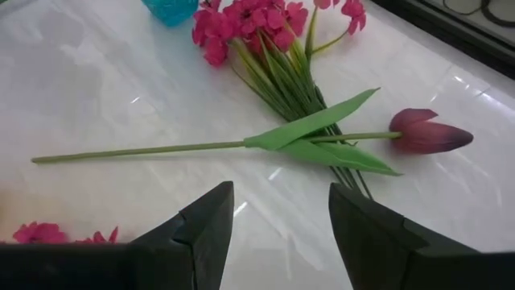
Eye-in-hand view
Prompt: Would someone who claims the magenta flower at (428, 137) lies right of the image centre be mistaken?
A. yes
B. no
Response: B. no

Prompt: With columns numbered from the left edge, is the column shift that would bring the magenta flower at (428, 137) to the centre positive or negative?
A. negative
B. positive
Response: A. negative

